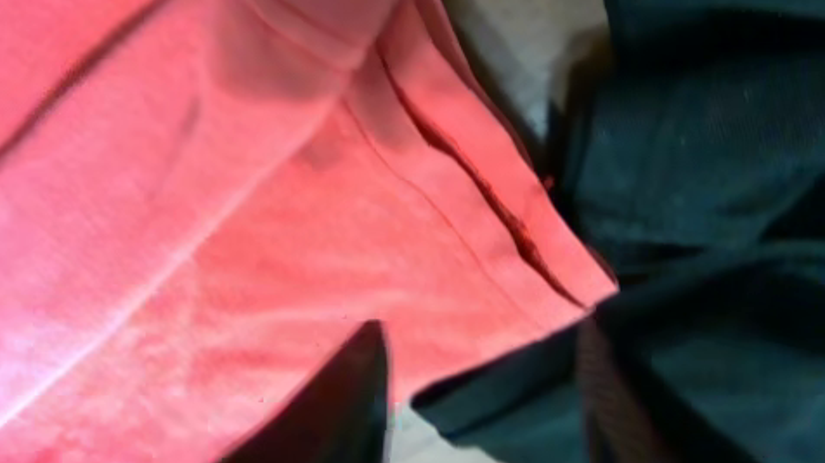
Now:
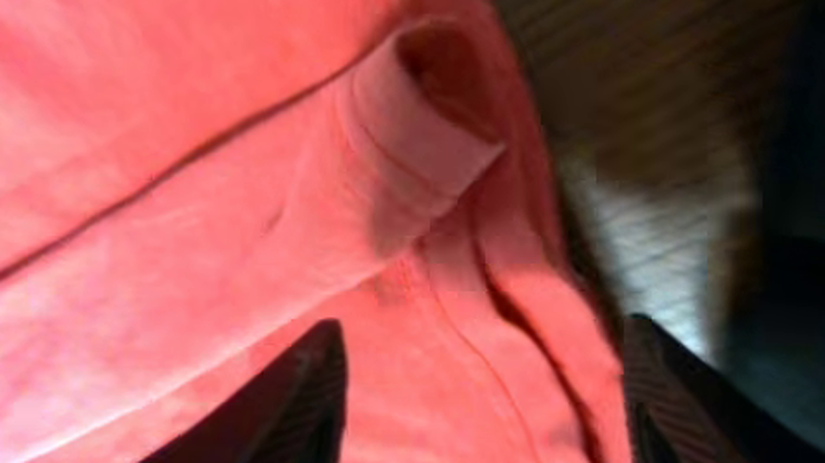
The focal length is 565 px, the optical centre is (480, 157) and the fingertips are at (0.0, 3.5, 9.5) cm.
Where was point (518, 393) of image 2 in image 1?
[457, 217]
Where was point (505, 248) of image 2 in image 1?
[421, 82]
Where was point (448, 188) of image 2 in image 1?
[360, 36]
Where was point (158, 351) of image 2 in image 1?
[103, 281]
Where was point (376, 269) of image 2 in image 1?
[309, 133]
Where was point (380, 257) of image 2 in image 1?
[310, 120]
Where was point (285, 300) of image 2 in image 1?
[224, 191]
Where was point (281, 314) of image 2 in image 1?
[223, 205]
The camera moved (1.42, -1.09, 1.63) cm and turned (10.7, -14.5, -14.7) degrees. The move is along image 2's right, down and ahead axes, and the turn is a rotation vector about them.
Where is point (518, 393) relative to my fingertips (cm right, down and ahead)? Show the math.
Match in image 1: (457, 217)
Lens distortion: small
Corrected for the turn = (457, 217) rotated by (-10.7, 14.5, 14.7) degrees = (573, 339)
Disparity in x = 573 − 518 = 55 px
Pixels from centre = 573 − 480 = 93 px
Depth = (focal length × move right − pixels from centre × move ahead) ÷ disparity = (565 × 1.42 − 93 × 1.63) ÷ 55 = (802.3 − 151.59) ÷ 55 = 650.71 ÷ 55 = 11.8 cm
Right of the camera = (x − centre x) × depth ÷ focal length = (518 − 480) × 11.8 ÷ 565 = 0.8 cm
Down from the camera = (y − centre y) × depth ÷ focal length = (393 − 157) × 11.8 ÷ 565 = 4.9 cm
Offset = (right, down, depth) − fingertips = (0.8, 4.9, 11.8) − (0.0, 3.5, 9.5) = (0.8, 1.4, 2.3) cm
Would closing now pinch that exact spot? no
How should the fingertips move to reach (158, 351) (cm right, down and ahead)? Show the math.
Match in image 1: (103, 281)
Lens distortion: small
Corrected for the turn = (103, 281) rotated by (-10.7, 14.5, 14.7) degrees = (242, 297)
Disparity in x = 242 − 158 = 84 px
Pixels from centre = 242 − 480 = -238 px
Depth = (focal length × move right − pixels from centre × move ahead) ÷ disparity = (565 × 1.42 − (-238) × 1.63) ÷ 84 = (802.3 − (-387.94)) ÷ 84 = 1190.24 ÷ 84 = 14.2 cm
Right of the camera = (x − centre x) × depth ÷ focal length = (158 − 480) × 14.2 ÷ 565 = -8.1 cm
Down from the camera = (y − centre y) × depth ÷ focal length = (351 − 157) × 14.2 ÷ 565 = 4.9 cm
Offset = (right, down, depth) − fingertips = (-8.1, 4.9, 14.2) − (0.0, 3.5, 9.5) = (-8.1, 1.4, 4.7) cm
Would closing now pinch that exact spot? no
